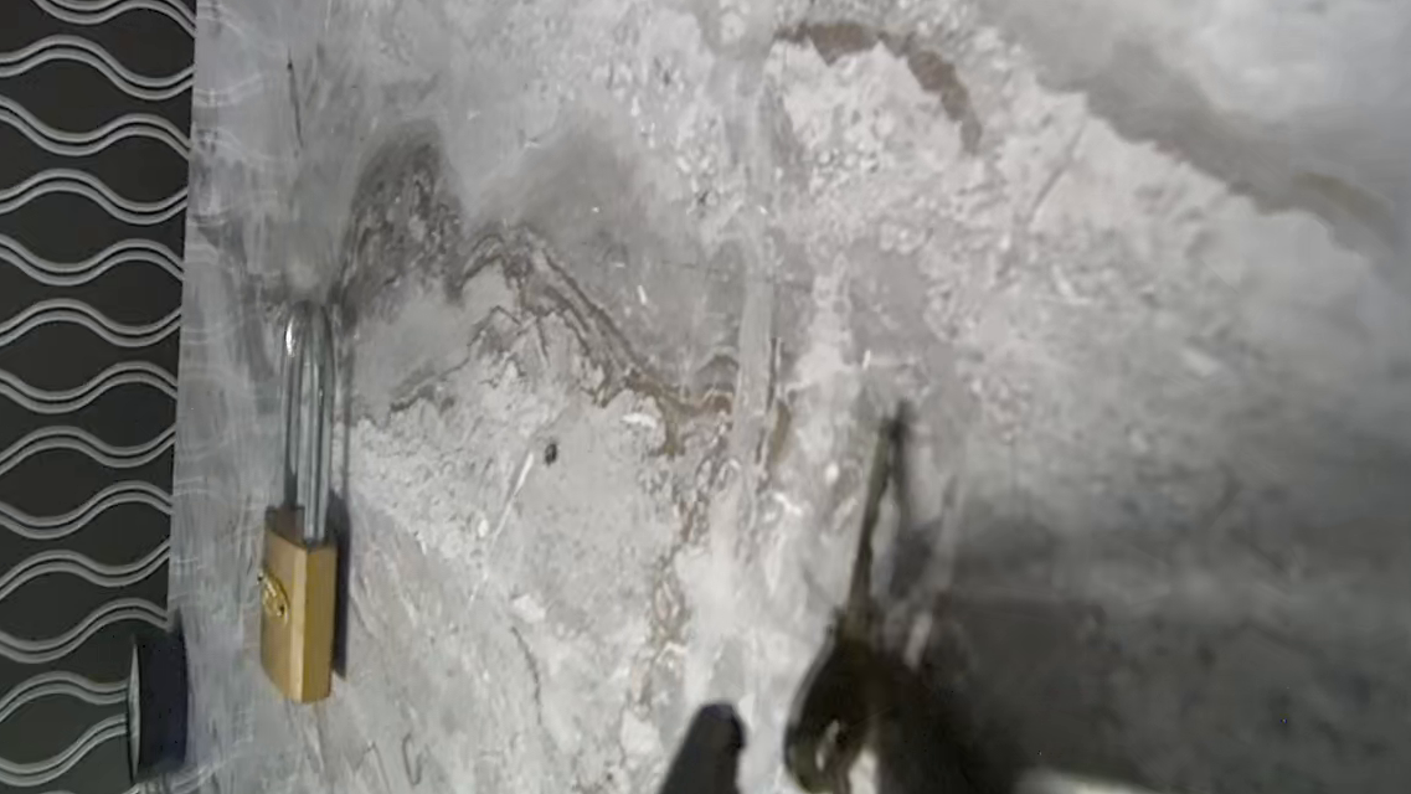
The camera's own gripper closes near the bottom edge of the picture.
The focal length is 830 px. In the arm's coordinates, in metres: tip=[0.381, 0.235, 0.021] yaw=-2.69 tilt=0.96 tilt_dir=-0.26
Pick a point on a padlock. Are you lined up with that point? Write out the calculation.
Padlock: at (302, 552)
Going straight down, the gripper lands at: (853, 726)
Error right in the picture ≈ -0.225 m
Error up in the picture ≈ -0.013 m (as if seen from straight overhead; perspective puts the point's pixel above the landing spot)
Picture right, in the arm's axes = (cos(yaw), sin(yaw)) = (cos(-2.69), sin(-2.69)) = (-0.900, -0.436)
Picture up, in the arm's axes = (-sin(yaw), cos(yaw)) = (0.436, -0.900)
Move = error right · picture right + error up · picture up = -0.225 · (-0.900, -0.436) + (-0.013) · (0.436, -0.900) = (0.197, 0.110) m
New position = tip + move = (0.381, 0.235) + (0.197, 0.110) = (0.578, 0.345) m
Distance to move = √(0.197² + 0.110²) = 0.226 m
Lined up (within 0.02 m)? 0.226 ≥ 0.02, so no
